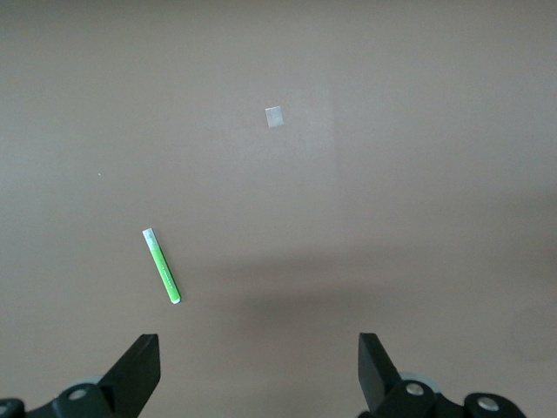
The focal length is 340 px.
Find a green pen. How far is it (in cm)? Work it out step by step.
Position in the image: (155, 250)
Opposite edges: (146, 230), (177, 302)
Size in the image = √((177 - 146)² + (302 - 230)²) = 78 px
True size ≈ 13.1 cm
Distance = focal length × true size / size in the image = 340 × 13.1 / 78 = 57.1 cm
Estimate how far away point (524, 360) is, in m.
0.547
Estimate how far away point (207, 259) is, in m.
0.560
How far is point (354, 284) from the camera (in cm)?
55.1
